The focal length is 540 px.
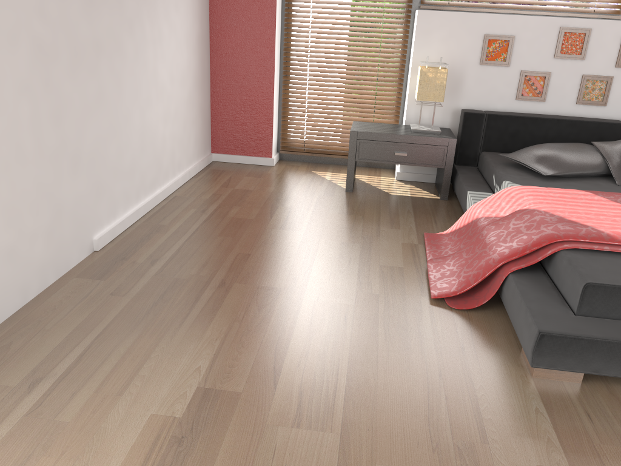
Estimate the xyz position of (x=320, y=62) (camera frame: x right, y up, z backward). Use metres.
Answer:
(0.08, 1.31, -4.14)

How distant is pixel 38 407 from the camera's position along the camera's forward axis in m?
1.56

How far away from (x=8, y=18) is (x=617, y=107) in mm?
3688

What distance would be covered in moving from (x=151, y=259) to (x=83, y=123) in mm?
680

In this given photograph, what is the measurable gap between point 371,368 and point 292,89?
117 inches

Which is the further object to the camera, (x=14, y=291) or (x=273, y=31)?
(x=273, y=31)

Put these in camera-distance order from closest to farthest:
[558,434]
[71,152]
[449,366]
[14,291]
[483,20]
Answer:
1. [558,434]
2. [449,366]
3. [14,291]
4. [71,152]
5. [483,20]

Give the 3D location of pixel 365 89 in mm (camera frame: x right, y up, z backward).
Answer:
(425, 1111, -4166)

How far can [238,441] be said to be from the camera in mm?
1475

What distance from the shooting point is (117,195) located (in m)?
2.78

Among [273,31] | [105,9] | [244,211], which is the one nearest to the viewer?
[105,9]

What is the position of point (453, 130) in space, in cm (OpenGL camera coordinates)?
(105, 75, -393)

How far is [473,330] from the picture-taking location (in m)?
2.09

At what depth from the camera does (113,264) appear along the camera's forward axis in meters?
2.47

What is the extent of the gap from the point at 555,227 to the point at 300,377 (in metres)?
1.23

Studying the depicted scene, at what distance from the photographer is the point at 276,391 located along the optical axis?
5.53ft

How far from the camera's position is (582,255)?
205 centimetres

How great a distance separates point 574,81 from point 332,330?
9.19ft

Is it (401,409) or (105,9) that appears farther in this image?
(105,9)

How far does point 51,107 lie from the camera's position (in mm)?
2138

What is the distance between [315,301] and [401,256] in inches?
26.7

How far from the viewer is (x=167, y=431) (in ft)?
4.91

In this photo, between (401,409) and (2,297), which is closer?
(401,409)
